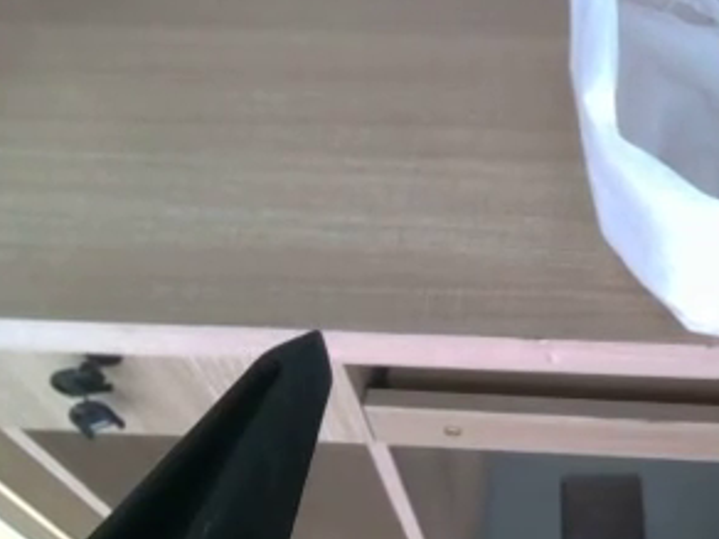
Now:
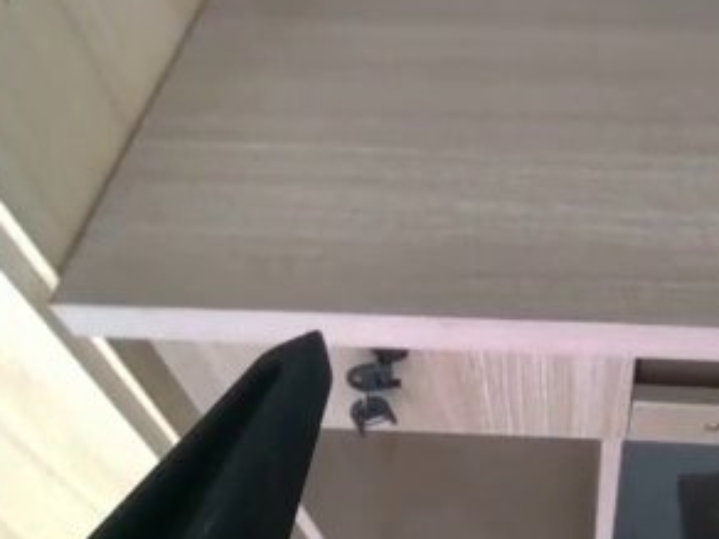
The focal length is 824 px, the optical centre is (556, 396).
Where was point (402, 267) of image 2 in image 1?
[92, 272]
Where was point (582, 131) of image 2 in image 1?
[311, 136]
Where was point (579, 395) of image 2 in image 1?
hidden
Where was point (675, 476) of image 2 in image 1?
[558, 478]
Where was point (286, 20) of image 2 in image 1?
[50, 26]
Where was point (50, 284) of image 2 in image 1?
out of view
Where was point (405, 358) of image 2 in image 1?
[119, 362]
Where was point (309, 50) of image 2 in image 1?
[64, 55]
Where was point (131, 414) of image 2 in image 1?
out of view
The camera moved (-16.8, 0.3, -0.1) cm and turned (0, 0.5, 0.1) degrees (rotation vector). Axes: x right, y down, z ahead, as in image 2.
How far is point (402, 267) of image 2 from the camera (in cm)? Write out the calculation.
Same point in image 1: (92, 272)
Lens distortion: small
With the camera's turn undone = (92, 272) rotated by (0, -0.5, -0.1) degrees = (82, 272)
Shift in x = 82 - 402 = -320 px
Pixels from centre = 82 - 556 = -474 px
Depth = (focal length * move right - pixels from centre * move ahead) / shift = (824 * (-16.8) - (-474) * (-0.1)) / (-320) = (-13843.2 - 47.4) / (-320) = -13890.6 / (-320) = 43.4 cm
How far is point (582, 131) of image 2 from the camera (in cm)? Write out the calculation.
Same point in image 1: (311, 136)
Lens distortion: small
With the camera's turn undone = (311, 136) rotated by (0, -0.5, -0.1) degrees = (303, 136)
Shift in x = 303 - 582 = -279 px
Pixels from centre = 303 - 556 = -253 px
Depth = (focal length * move right - pixels from centre * move ahead) / shift = (824 * (-16.8) - (-253) * (-0.1)) / (-279) = (-13843.2 - 25.3) / (-279) = -13868.5 / (-279) = 49.7 cm
